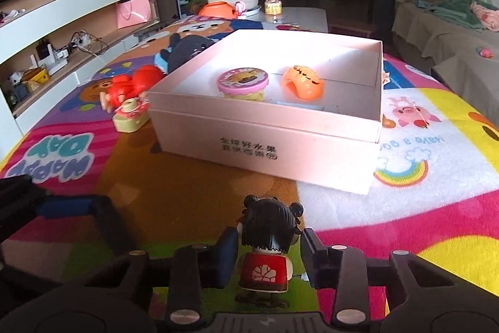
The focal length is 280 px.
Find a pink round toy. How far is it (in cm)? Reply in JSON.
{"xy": [242, 82], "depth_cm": 27.7}
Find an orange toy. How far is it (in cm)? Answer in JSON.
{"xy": [302, 82], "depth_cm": 31.8}
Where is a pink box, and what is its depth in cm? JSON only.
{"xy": [264, 142], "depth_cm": 21.3}
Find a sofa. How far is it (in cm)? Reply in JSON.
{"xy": [466, 51], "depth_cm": 76.6}
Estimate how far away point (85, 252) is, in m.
0.18
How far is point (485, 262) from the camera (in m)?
0.15
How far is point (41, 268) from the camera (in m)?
0.17
